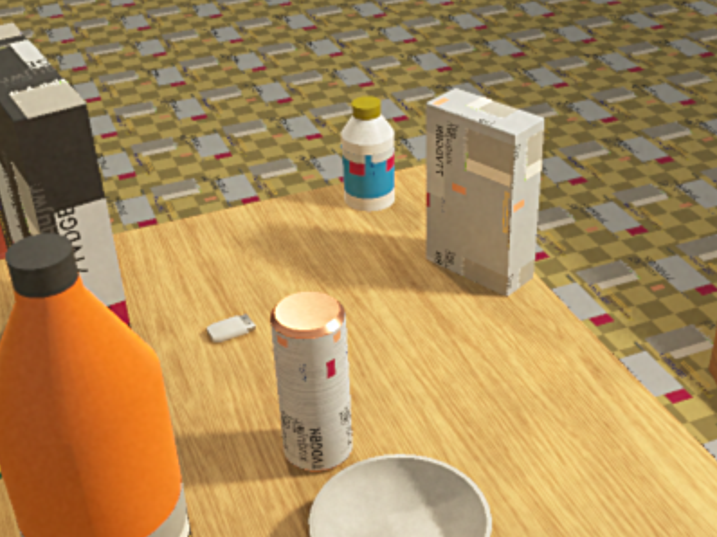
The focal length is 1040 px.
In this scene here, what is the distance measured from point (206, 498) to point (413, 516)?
15.4 centimetres

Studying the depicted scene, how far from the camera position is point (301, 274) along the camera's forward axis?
100.2 centimetres

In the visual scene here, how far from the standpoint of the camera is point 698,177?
274.0 cm

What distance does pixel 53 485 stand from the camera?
0.495 m

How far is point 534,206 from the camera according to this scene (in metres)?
0.933

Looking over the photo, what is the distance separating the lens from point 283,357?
725 mm

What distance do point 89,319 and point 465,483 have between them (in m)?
0.339

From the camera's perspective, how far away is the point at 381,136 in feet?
3.465

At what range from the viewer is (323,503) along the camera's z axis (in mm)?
722

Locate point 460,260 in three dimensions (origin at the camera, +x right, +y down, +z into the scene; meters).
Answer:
(0.096, -0.008, 0.982)

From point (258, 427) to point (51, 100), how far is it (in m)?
0.296

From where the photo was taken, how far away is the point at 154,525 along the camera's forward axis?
0.534 m

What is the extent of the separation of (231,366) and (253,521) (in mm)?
179

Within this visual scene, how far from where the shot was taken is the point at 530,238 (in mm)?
950

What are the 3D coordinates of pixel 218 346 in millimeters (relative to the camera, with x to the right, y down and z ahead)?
(-123, 69, 914)

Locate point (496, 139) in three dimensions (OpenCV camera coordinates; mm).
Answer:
(117, -109, 883)
